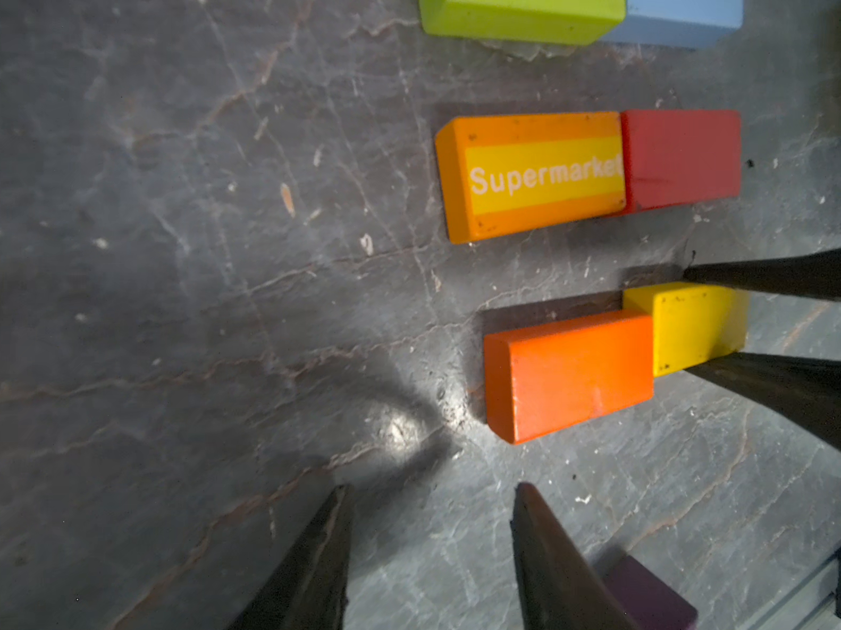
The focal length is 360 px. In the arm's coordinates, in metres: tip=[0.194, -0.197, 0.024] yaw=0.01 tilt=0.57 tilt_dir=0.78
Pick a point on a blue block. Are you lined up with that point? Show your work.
Blue block: pixel (672, 23)
Spot straight below the gripper: (411, 482)
Error right in the image: about 0.085 m
Error up in the image: about 0.135 m
Image right, in the arm's axes = (cos(yaw), sin(yaw)) = (cos(0.01), sin(0.01)) = (1.000, 0.010)
Image up, in the arm's axes = (-sin(yaw), cos(yaw)) = (-0.010, 1.000)
Move = error right * image right + error up * image up = 0.085 * (1.000, 0.010) + 0.135 * (-0.010, 1.000) = (0.084, 0.136) m
Target = tip + move = (0.194, -0.197) + (0.084, 0.136) = (0.278, -0.061) m
Distance to move = sqrt(0.084^2 + 0.136^2) = 0.160 m
Lined up (within 0.02 m)? 0.160 >= 0.02, so no
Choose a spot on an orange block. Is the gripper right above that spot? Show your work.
Orange block: pixel (566, 370)
Spot straight below the gripper: (411, 482)
Error right in the image: about 0.044 m
Error up in the image: about 0.032 m
Image right, in the arm's axes = (cos(yaw), sin(yaw)) = (cos(0.01), sin(0.01)) = (1.000, 0.010)
Image up, in the arm's axes = (-sin(yaw), cos(yaw)) = (-0.010, 1.000)
Move = error right * image right + error up * image up = 0.044 * (1.000, 0.010) + 0.032 * (-0.010, 1.000) = (0.044, 0.032) m
Target = tip + move = (0.194, -0.197) + (0.044, 0.032) = (0.238, -0.165) m
Distance to move = sqrt(0.044^2 + 0.032^2) = 0.054 m
Lined up (within 0.02 m)? 0.054 >= 0.02, so no
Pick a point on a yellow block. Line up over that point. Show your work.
Yellow block: pixel (700, 315)
Spot straight below the gripper: (411, 482)
Error right in the image: about 0.110 m
Error up in the image: about 0.044 m
Image right, in the arm's axes = (cos(yaw), sin(yaw)) = (cos(0.01), sin(0.01)) = (1.000, 0.010)
Image up, in the arm's axes = (-sin(yaw), cos(yaw)) = (-0.010, 1.000)
Move = error right * image right + error up * image up = 0.110 * (1.000, 0.010) + 0.044 * (-0.010, 1.000) = (0.110, 0.045) m
Target = tip + move = (0.194, -0.197) + (0.110, 0.045) = (0.304, -0.152) m
Distance to move = sqrt(0.110^2 + 0.045^2) = 0.119 m
Already lined up (within 0.02 m)? 0.119 >= 0.02, so no
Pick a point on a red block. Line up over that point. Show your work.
Red block: pixel (683, 147)
Spot straight below the gripper: (411, 482)
Error right in the image: about 0.093 m
Error up in the image: about 0.099 m
Image right, in the arm's axes = (cos(yaw), sin(yaw)) = (cos(0.01), sin(0.01)) = (1.000, 0.010)
Image up, in the arm's axes = (-sin(yaw), cos(yaw)) = (-0.010, 1.000)
Move = error right * image right + error up * image up = 0.093 * (1.000, 0.010) + 0.099 * (-0.010, 1.000) = (0.092, 0.100) m
Target = tip + move = (0.194, -0.197) + (0.092, 0.100) = (0.286, -0.097) m
Distance to move = sqrt(0.092^2 + 0.100^2) = 0.136 m
Already lined up (within 0.02 m)? 0.136 >= 0.02, so no
